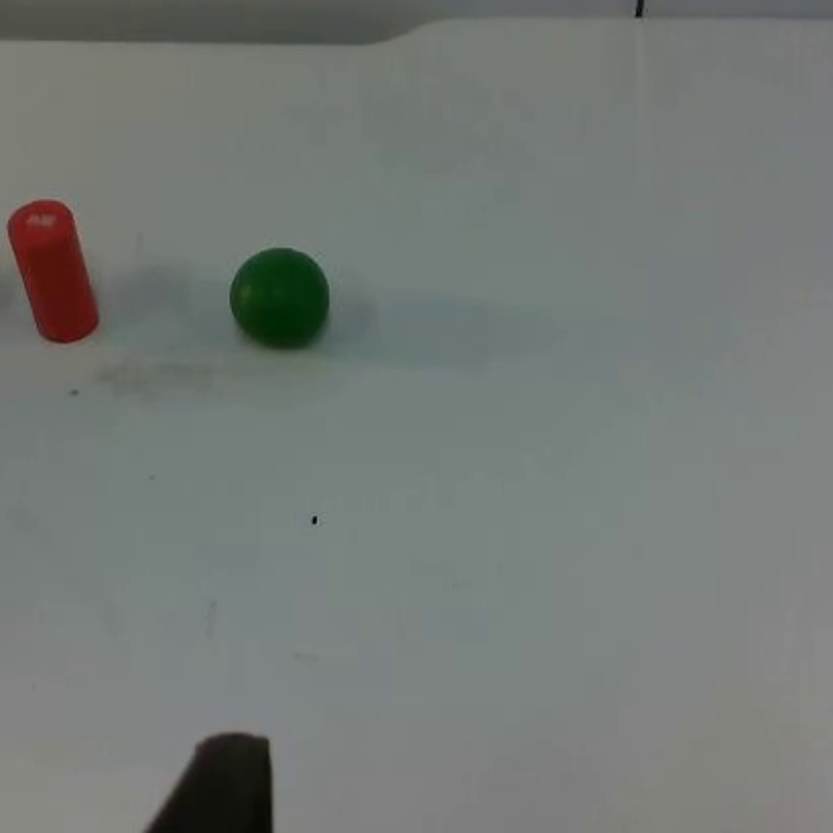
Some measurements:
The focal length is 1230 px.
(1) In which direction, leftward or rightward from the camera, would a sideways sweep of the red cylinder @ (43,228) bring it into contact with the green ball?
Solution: rightward
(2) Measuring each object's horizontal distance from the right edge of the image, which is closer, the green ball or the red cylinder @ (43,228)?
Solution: the green ball
